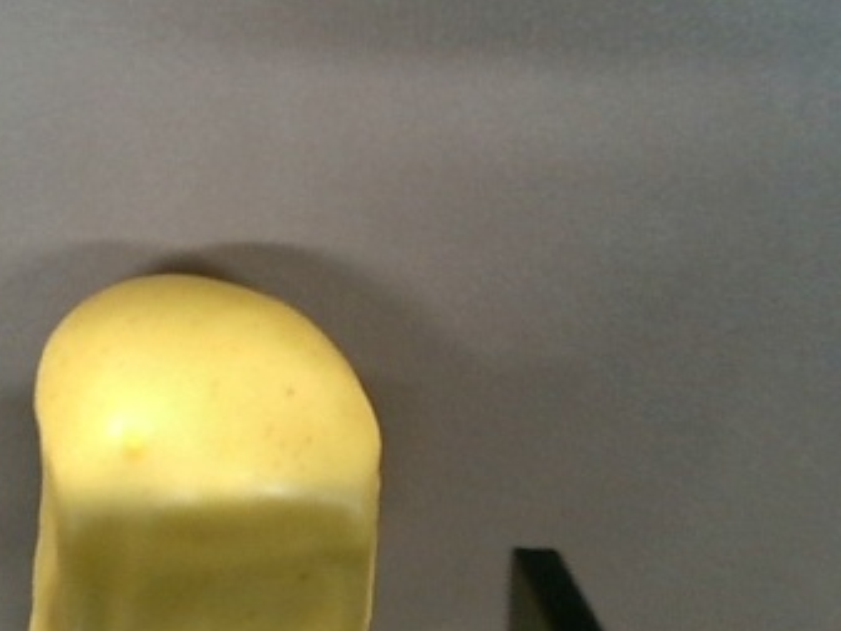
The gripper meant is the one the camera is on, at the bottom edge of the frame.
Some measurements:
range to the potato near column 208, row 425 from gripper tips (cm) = 4.7
